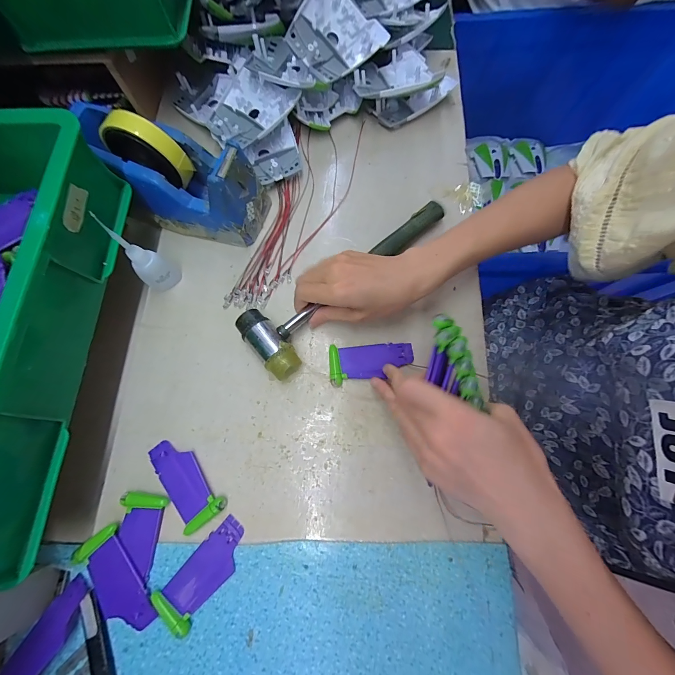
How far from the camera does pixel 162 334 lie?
0.341 meters

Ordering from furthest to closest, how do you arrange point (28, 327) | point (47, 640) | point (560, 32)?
point (560, 32) > point (47, 640) > point (28, 327)

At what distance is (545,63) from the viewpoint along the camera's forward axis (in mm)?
580

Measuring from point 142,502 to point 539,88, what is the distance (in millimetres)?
967

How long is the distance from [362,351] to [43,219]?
0.932 ft

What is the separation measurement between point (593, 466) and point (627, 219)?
9.32 inches

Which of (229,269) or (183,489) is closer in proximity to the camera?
(183,489)

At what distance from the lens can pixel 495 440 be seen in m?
0.221

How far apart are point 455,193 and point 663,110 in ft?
2.237

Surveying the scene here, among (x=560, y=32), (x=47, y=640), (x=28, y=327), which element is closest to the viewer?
(x=28, y=327)

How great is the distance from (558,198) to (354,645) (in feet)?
1.467

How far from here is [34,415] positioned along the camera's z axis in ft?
0.731

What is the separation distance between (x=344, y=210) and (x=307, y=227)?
0.053 meters

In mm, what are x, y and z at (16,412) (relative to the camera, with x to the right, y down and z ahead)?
(-224, 52, 209)

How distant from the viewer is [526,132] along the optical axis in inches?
28.62

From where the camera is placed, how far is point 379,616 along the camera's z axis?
10.44 inches

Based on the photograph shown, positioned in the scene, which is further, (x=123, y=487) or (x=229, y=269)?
(x=229, y=269)

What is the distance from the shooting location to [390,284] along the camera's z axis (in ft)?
0.934

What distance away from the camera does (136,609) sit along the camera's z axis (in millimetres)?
261

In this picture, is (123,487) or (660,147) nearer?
(660,147)

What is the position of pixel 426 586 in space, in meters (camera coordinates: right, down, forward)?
(0.078, 0.220, 0.270)

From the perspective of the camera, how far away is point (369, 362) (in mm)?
323

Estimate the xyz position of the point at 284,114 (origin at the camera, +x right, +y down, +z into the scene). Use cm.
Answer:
(-6.7, -27.6, 37.3)
